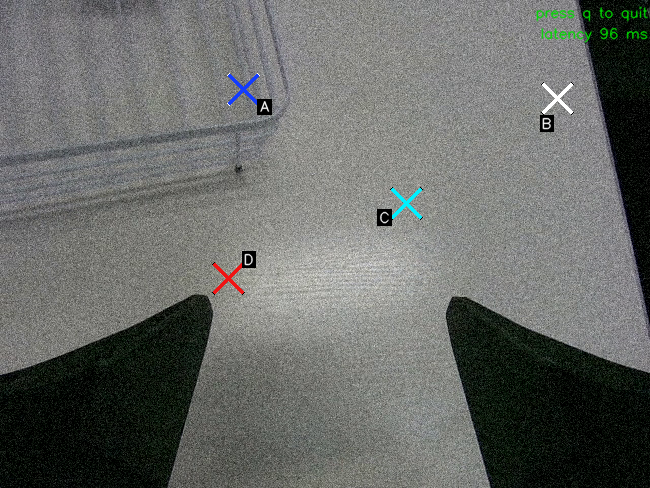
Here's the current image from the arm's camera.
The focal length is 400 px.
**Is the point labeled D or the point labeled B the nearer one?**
The point labeled D

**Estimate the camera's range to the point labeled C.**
Around 13.6 in

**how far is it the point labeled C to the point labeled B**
Around 7.8 in

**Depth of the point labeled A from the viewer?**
Around 13.3 in

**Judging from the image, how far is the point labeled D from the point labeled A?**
Around 6.3 in

